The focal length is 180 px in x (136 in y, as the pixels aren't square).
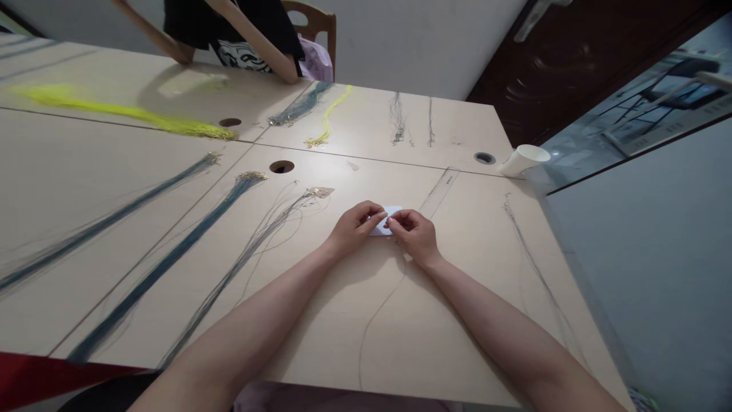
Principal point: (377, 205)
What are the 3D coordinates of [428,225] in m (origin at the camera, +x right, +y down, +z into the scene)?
(0.079, 0.041, 0.280)

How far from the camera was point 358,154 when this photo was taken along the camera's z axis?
46.1 centimetres

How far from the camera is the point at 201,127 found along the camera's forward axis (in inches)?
17.59

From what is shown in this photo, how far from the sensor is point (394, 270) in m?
0.301

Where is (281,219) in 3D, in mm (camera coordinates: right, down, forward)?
(-179, 33, 336)

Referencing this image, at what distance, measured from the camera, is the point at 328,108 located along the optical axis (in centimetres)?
58.0

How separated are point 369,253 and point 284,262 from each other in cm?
13.9

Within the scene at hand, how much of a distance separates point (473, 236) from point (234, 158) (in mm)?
569

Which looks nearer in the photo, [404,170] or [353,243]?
[353,243]

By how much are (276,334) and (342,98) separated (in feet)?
2.620

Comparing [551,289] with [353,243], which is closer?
[353,243]

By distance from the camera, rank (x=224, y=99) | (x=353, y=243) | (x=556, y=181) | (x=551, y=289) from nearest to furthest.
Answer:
(x=353, y=243) → (x=551, y=289) → (x=224, y=99) → (x=556, y=181)

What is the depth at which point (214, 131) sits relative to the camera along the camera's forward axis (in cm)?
44.7

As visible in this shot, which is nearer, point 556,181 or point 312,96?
point 312,96

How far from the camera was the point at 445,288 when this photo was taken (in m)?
0.261

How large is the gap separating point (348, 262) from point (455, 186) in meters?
0.327

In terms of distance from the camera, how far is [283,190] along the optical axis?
0.375 meters

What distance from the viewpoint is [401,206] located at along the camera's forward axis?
1.234ft

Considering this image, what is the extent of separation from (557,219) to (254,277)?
208.0cm

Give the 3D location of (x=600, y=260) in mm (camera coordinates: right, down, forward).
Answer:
(1597, 516, 1288)

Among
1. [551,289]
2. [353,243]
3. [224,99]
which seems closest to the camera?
[353,243]

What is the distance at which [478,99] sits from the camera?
149.8 centimetres

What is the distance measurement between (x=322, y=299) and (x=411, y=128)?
0.608m
